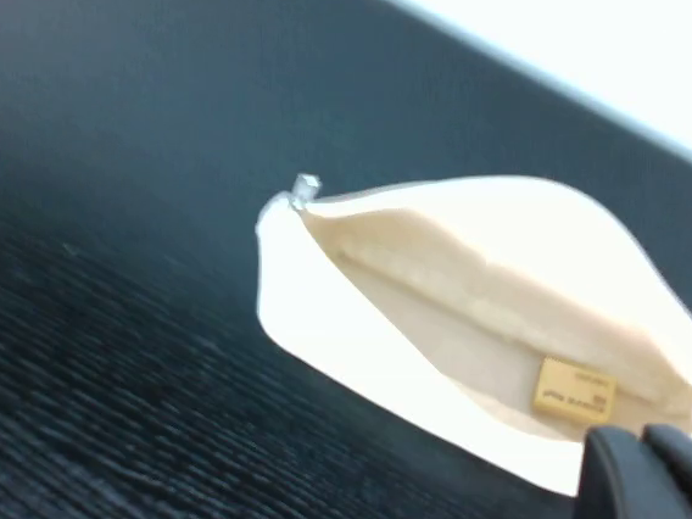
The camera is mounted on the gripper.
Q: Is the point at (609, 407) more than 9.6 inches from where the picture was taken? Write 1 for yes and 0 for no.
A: 1
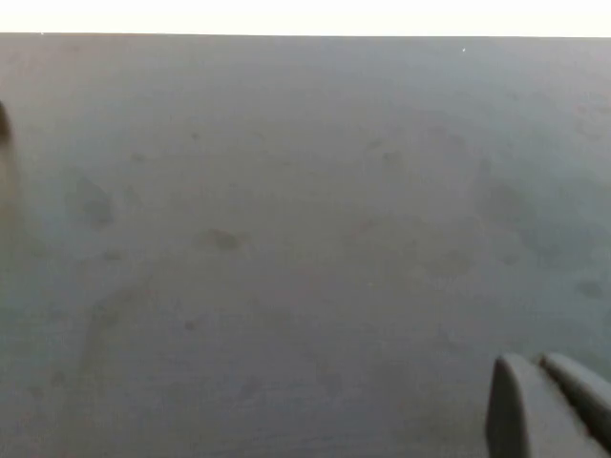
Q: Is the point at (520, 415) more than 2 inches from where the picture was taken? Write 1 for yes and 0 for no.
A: 1
